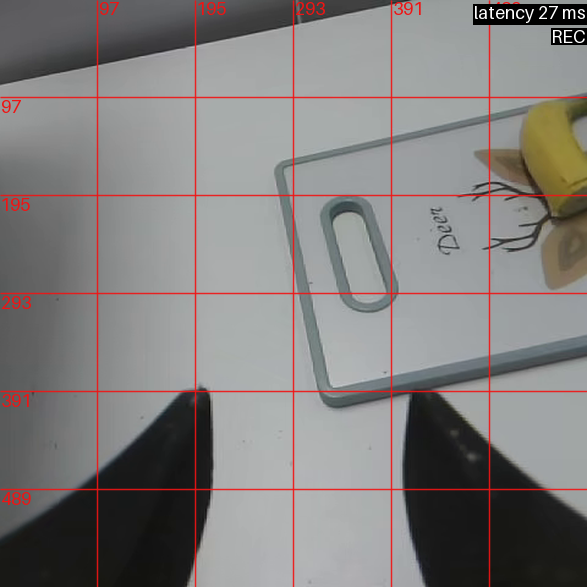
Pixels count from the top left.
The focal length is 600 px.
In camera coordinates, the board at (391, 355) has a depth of 0.371 metres.
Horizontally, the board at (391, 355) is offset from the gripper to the right.
